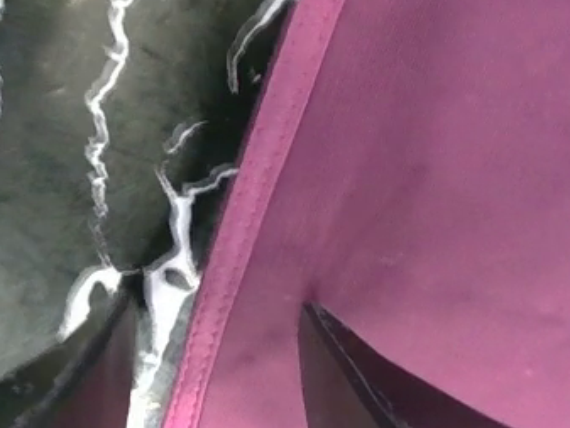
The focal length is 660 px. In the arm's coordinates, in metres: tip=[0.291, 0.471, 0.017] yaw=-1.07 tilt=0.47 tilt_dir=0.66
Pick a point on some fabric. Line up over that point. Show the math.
Fabric: at (496, 166)
Where the gripper would land: (214, 308)
Offset right in the picture ~ 0.057 m
Offset up in the picture ~ 0.036 m
Picture right, in the arm's axes = (cos(yaw), sin(yaw)) = (cos(-1.07), sin(-1.07)) = (0.480, -0.877)
Picture up, in the arm's axes = (-sin(yaw), cos(yaw)) = (0.877, 0.480)
Move = offset right * picture right + offset up * picture up = 0.057 * (0.480, -0.877) + 0.036 * (0.877, 0.480) = (0.059, -0.033) m
New position = tip + move = (0.291, 0.471) + (0.059, -0.033) = (0.350, 0.438) m
Distance to move = sqrt(0.059**2 + (-0.033)**2) = 0.068 m
Lined up before the move (within 0.02 m)? 0.068 >= 0.02, so no
